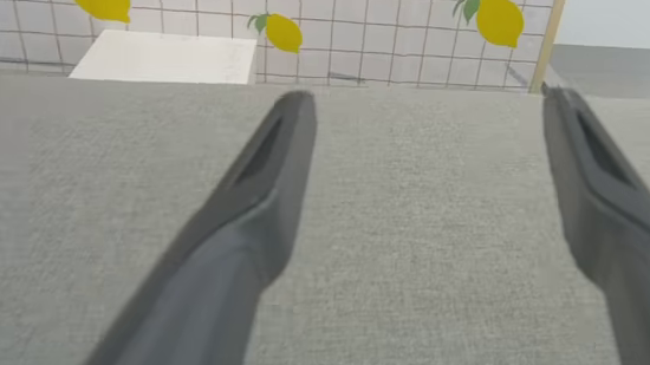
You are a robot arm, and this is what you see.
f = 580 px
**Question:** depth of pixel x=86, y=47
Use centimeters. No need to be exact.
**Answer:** 88 cm

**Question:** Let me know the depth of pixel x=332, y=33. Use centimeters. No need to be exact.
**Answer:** 87 cm

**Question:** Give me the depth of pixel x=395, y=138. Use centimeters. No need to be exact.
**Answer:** 34 cm

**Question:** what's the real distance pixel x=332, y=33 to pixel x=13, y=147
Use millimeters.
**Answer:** 612 mm

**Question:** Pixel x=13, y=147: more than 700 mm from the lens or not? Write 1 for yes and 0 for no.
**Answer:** 0

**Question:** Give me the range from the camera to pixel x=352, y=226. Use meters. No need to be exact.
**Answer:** 0.28 m

